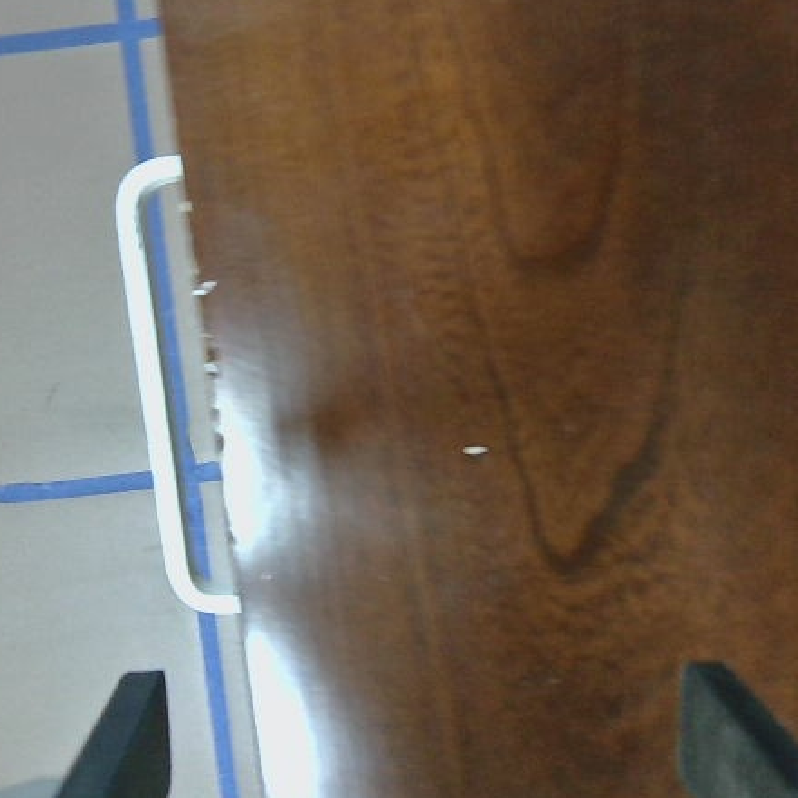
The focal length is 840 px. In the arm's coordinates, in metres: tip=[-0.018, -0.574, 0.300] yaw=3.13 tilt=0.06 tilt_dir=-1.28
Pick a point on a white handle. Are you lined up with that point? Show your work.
White handle: at (171, 518)
Where the gripper would land: (403, 559)
Gap right in the image ≈ -0.096 m
Gap up in the image ≈ -0.009 m (measured in the arm's xy plane; from this camera angle, the point appears above the landing spot)
Image right, in the arm's axes = (cos(yaw), sin(yaw)) = (cos(3.13), sin(3.13)) = (-1.000, 0.012)
Image up, in the arm's axes = (-sin(yaw), cos(yaw)) = (-0.012, -1.000)
Move = gap right · image right + gap up · image up = -0.096 · (-1.000, 0.012) + (-0.009) · (-0.012, -1.000) = (0.096, 0.008) m
Target = tip + move = (-0.018, -0.574) + (0.096, 0.008) = (0.078, -0.566) m
Distance to move = √(0.096² + 0.008²) = 0.096 m
Lined up (within 0.02 m)? 0.096 ≥ 0.02, so no
